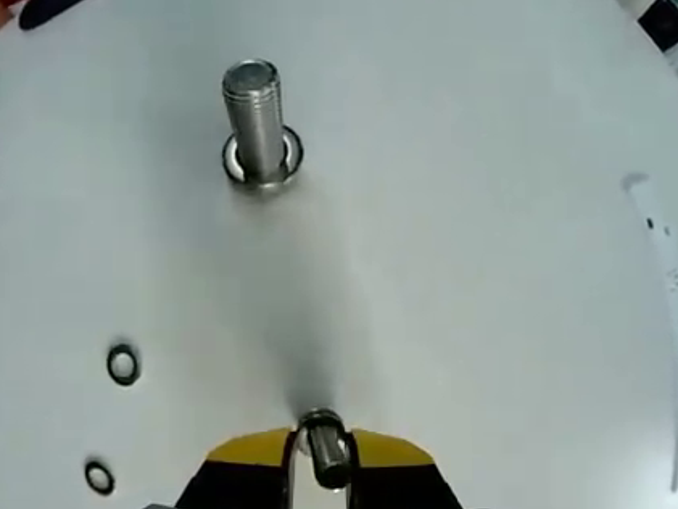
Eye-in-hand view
Who's closer to the camera, the spot at pixel 155,189 or the spot at pixel 453,484?
=> spot at pixel 453,484
Please compute the straight-line distance between the spot at pixel 442,327 and the spot at pixel 469,260. Report lengths in meters. Leave out the unit.
=> 0.037
How far apart are the spot at pixel 453,484 and the spot at pixel 235,374 in real space, point to point? Report lengths in meters. Leave out the unit.
=> 0.117
From the camera, how far is the spot at pixel 235,374? Report lengths in meters. Leave out the unit.
=> 0.135
Checking: how far is the spot at pixel 132,173 from the spot at pixel 155,189? Report lengths in meters. Leave out the unit.
=> 0.019
